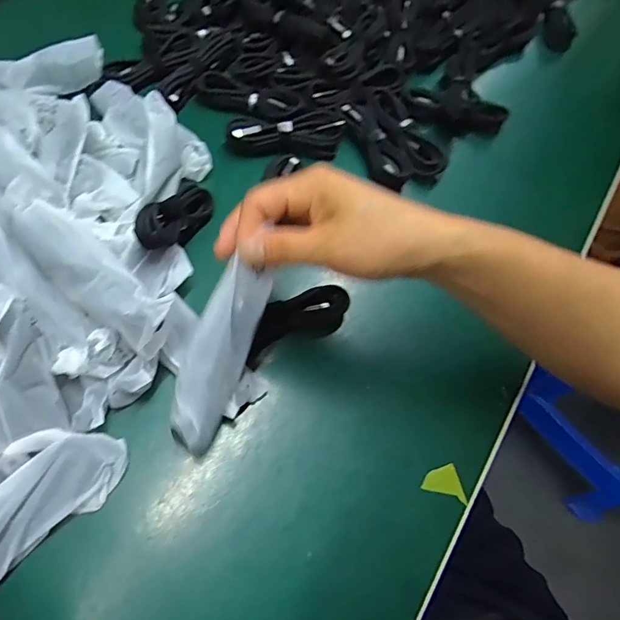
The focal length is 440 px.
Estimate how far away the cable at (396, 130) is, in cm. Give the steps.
Edge pixels: (366, 72), (431, 186)
Actual span ≈ 13.0 cm
Span in pixels = sqrt((431 - 366)^2 + (186 - 72)^2) = 131 px
Depth = focal length * actual span / span in pixels = 440 * 13.0 / 131 = 43.7 cm
